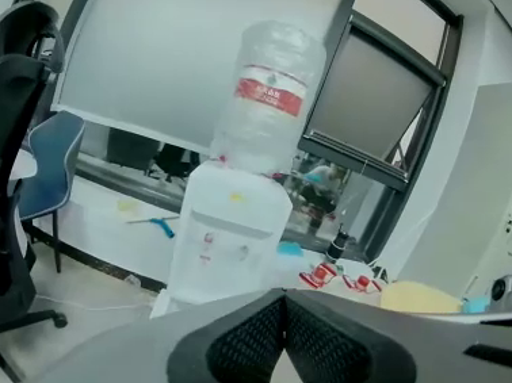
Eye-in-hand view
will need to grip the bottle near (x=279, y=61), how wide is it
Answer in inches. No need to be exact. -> About 9 inches across.
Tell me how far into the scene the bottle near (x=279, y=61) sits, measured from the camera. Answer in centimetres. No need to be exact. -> Looks like 50 centimetres.
